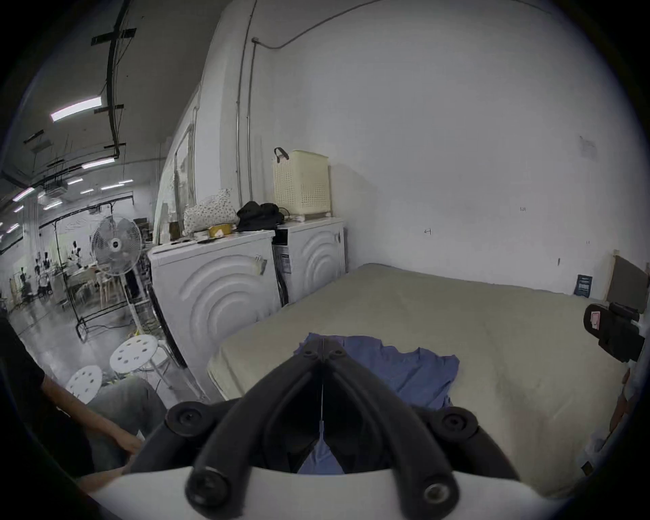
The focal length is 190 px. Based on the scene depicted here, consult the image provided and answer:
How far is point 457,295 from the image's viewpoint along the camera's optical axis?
802mm

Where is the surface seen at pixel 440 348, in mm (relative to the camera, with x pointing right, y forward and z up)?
(355, 486, -273)

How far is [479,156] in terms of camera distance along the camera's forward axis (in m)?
0.792

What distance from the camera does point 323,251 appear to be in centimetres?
121.6

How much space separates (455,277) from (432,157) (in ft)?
2.602

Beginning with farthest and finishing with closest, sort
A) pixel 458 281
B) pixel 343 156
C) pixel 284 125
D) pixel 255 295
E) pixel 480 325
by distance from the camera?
pixel 284 125 → pixel 343 156 → pixel 458 281 → pixel 255 295 → pixel 480 325

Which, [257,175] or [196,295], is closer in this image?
[196,295]

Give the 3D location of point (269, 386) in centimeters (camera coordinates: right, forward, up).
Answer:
(-2.3, 6.5, -5.1)

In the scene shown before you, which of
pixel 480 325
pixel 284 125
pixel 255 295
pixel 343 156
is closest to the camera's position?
pixel 480 325

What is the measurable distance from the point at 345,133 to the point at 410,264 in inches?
43.91

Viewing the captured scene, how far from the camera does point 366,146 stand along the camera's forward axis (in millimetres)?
1229

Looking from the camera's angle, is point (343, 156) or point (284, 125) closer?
point (343, 156)

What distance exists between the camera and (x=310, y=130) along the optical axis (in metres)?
1.463

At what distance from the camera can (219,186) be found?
4.724 ft

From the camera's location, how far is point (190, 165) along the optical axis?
1.899m

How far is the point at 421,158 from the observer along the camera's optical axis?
102.6 cm

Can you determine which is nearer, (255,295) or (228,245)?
(228,245)

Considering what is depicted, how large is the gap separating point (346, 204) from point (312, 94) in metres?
1.129

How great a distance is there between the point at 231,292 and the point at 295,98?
6.202 ft

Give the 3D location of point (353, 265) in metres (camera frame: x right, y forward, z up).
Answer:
(0.228, 1.565, -0.040)

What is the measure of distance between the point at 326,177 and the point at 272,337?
1.211 meters

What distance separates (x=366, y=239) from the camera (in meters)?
1.435

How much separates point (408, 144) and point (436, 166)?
23.6 centimetres
